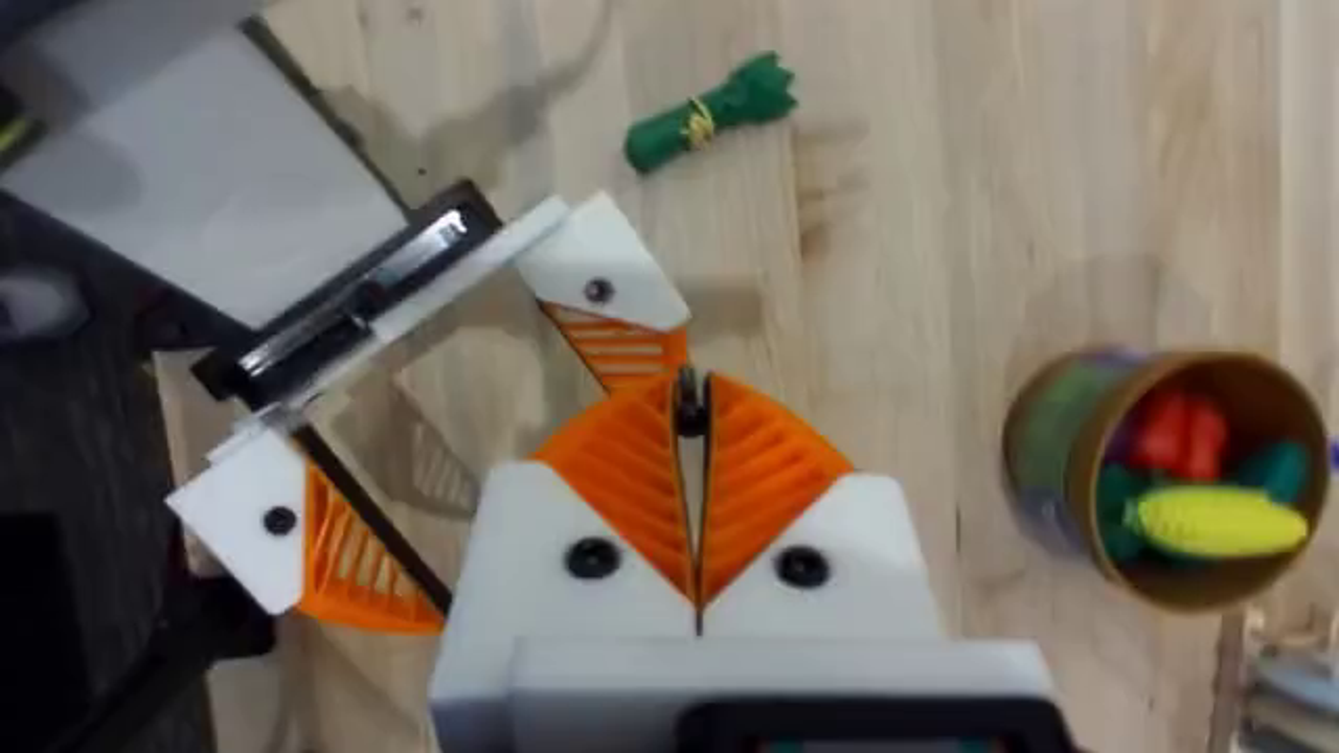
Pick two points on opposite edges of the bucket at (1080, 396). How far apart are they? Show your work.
Physical size ≈ 13.7 cm
Edge pixels: (1162, 605), (1167, 352)
Apparent size = √((1167 - 1162)² + (605 - 352)²) = 253 px
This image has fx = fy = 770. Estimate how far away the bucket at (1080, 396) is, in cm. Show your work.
Depth = focal length × physical size / apparent size = 770 × 13.7 / 253 = 41.7 cm
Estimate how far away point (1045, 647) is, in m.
0.500
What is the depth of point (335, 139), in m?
0.197
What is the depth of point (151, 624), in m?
1.268
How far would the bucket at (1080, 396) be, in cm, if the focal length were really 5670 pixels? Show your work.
Depth = focal length × physical size / apparent size = 5670 × 13.7 / 253 = 307.0 cm
